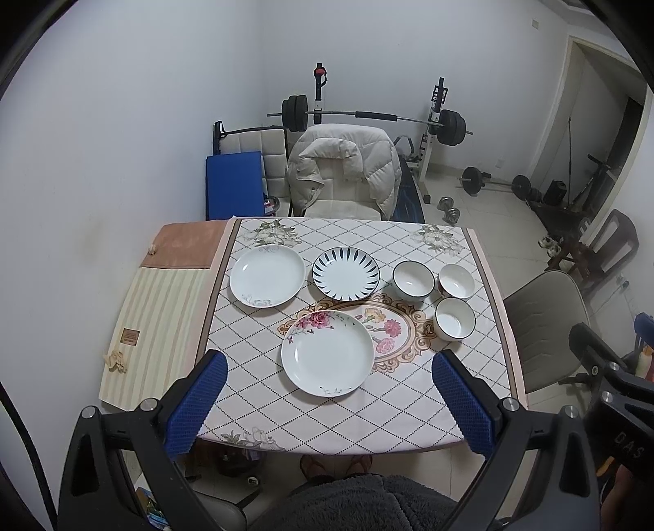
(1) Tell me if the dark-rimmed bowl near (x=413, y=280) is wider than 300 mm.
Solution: No
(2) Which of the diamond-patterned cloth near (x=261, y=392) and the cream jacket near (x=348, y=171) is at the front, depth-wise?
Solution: The diamond-patterned cloth
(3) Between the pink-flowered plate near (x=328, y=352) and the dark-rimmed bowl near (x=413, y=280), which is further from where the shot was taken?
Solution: The dark-rimmed bowl
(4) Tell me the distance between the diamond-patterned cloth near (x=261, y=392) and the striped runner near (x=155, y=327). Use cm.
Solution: Approximately 36 cm
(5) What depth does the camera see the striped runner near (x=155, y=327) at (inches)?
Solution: Approximately 22 in
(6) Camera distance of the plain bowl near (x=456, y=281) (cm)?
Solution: Approximately 66 cm
